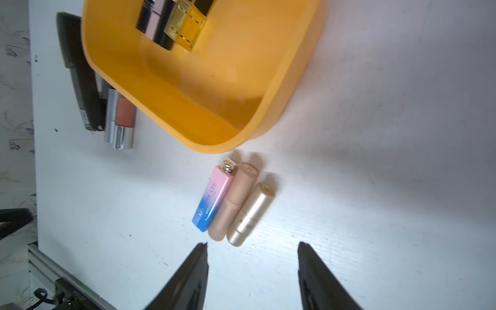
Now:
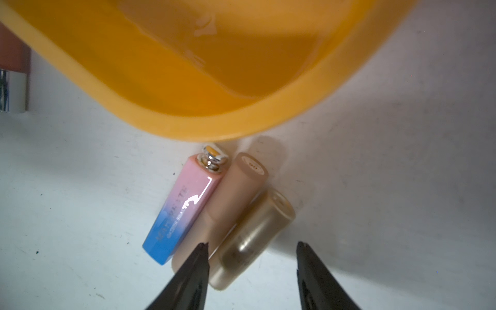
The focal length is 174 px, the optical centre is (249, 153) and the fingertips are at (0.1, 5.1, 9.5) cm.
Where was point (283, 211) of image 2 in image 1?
[268, 195]
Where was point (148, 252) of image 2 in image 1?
[195, 224]
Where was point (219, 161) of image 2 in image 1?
[232, 167]
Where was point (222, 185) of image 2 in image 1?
[234, 182]
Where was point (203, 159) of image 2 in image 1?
[224, 167]
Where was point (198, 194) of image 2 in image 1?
[221, 187]
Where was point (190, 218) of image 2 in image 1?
[218, 202]
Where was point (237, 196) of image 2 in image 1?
[242, 187]
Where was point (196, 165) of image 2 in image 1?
[220, 170]
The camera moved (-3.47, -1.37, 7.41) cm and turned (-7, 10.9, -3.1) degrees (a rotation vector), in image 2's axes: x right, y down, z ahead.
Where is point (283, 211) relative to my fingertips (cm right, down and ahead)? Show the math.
Same point in image 1: (268, 195)
Lens distortion: small
Corrected for the turn = (268, 195) rotated by (7, -10.9, 3.1) degrees = (233, 173)
Shift in x = 233 − 283 = -50 px
Pixels from centre = 233 − 249 = -16 px
Depth = (focal length × move right − pixels from centre × move ahead) / shift = (174 × (-3.47) − (-16) × 7.41) / (-50) = (-603.78 − (-118.56)) / (-50) = -485.22 / (-50) = 9.7 cm
Right of the camera ≈ 1.9 cm
Down from the camera ≈ 3.0 cm
From the fingertips = (right, down, depth) − fingertips = (1.9, 3.0, 9.7) − (0.1, 5.1, 9.5) = (1.8, -2.1, 0.2) cm
Between the fingers? maybe
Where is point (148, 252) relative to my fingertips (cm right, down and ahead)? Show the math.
Same point in image 1: (195, 224)
Lens distortion: small
Corrected for the turn = (195, 224) rotated by (7, -10.9, 3.1) degrees = (156, 201)
Shift in y = 201 − 252 = -51 px
Pixels from centre = 201 − 153 = 48 px
Depth = (focal length × move down − pixels from centre × move ahead) / shift = (174 × (-1.37) − 48 × 7.41) / (-51) = (-238.38 − 355.68) / (-51) = -594.06 / (-51) = 11.6 cm
Right of the camera ≈ -6.8 cm
Down from the camera ≈ 6.1 cm
From the fingertips = (right, down, depth) − fingertips = (-6.8, 6.1, 11.6) − (0.1, 5.1, 9.5) = (-6.9, 1.0, 2.1) cm
Between the fingers? no
